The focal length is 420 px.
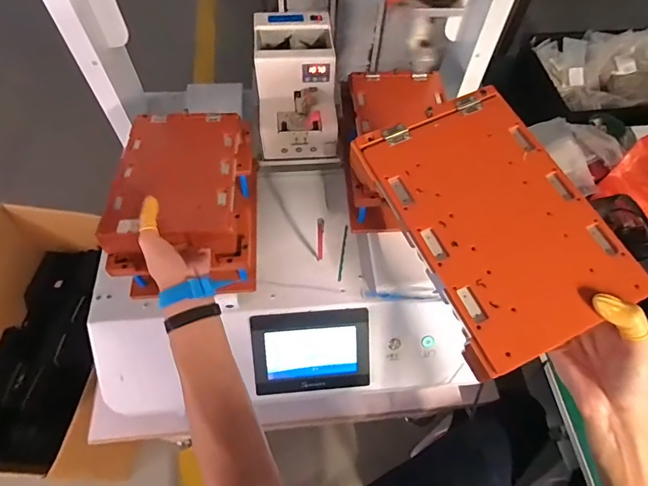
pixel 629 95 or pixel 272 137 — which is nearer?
pixel 272 137

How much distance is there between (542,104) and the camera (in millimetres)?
1178

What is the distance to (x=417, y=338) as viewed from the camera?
70.8cm

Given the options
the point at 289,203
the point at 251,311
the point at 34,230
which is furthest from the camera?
the point at 34,230

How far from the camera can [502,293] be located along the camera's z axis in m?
0.345

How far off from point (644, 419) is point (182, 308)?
45.8cm

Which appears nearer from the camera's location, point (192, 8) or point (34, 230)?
point (34, 230)

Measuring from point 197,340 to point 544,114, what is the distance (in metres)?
1.150

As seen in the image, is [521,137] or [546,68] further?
[546,68]

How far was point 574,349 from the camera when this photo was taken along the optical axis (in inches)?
14.96

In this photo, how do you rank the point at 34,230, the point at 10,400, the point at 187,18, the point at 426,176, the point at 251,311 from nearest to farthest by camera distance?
1. the point at 426,176
2. the point at 251,311
3. the point at 10,400
4. the point at 34,230
5. the point at 187,18

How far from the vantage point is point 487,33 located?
2.293 feet

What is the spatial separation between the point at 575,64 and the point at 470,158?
107.2cm

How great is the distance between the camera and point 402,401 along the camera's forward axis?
2.684 feet

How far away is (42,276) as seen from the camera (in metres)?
1.230

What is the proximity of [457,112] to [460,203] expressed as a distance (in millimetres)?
106

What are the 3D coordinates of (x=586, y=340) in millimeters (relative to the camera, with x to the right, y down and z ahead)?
(243, 90, 378)

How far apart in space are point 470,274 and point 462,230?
0.135 feet

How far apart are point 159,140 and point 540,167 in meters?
0.520

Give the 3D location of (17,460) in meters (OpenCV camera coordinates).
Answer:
(-0.748, 0.531, 1.040)

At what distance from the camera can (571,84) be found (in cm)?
116.9

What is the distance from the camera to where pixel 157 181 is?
57.6 centimetres

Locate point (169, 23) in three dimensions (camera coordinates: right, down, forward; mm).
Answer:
(-658, -937, 1802)
